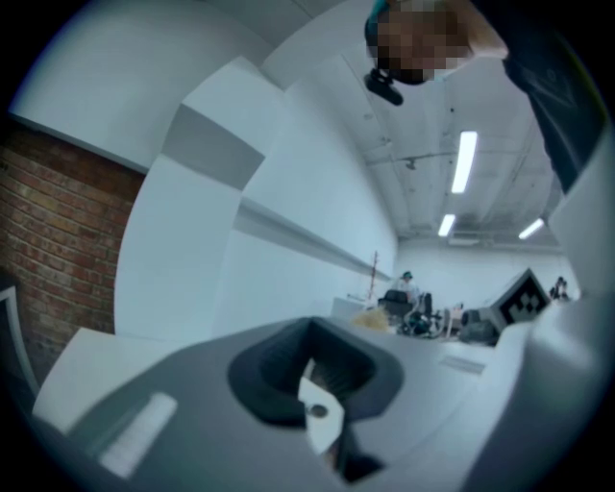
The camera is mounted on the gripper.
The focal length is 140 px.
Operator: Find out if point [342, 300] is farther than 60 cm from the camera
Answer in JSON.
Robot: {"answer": true}
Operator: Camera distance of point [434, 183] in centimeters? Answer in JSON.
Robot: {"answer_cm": 222.8}
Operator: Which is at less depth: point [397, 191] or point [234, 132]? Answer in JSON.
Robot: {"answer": "point [234, 132]"}
